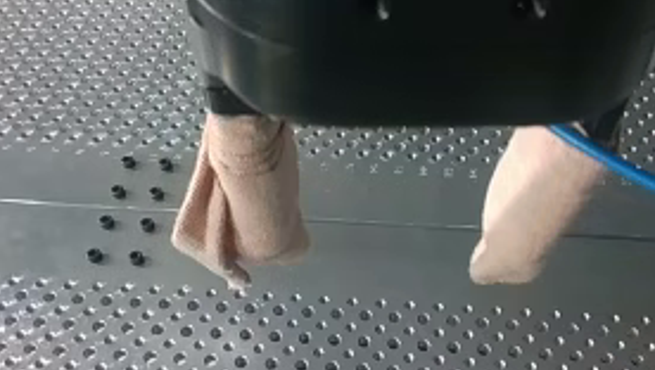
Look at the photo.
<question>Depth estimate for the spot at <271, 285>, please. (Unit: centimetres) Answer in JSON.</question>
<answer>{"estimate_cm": 51.7}</answer>
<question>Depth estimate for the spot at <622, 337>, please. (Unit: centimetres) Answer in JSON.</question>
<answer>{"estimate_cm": 48.5}</answer>
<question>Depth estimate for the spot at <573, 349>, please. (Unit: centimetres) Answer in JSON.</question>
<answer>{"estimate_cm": 48.0}</answer>
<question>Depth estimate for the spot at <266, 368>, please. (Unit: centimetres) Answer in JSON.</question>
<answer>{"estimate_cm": 47.7}</answer>
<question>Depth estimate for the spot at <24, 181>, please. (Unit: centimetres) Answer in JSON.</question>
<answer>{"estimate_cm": 58.4}</answer>
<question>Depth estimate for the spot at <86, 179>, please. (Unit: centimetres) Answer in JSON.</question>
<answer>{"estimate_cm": 58.5}</answer>
